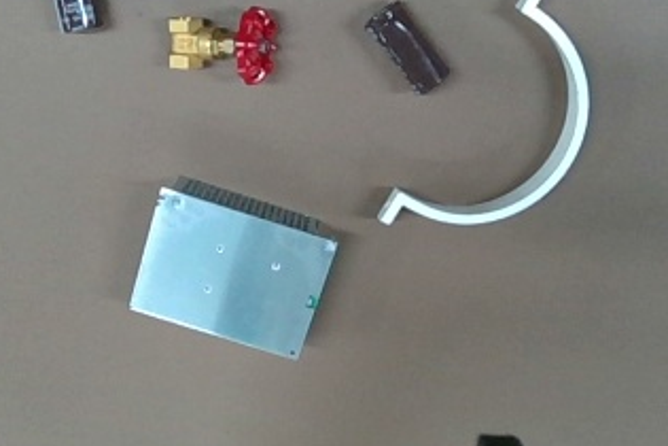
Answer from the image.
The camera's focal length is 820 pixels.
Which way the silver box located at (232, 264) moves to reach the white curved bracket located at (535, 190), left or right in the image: right.
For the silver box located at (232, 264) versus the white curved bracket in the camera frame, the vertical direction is down.
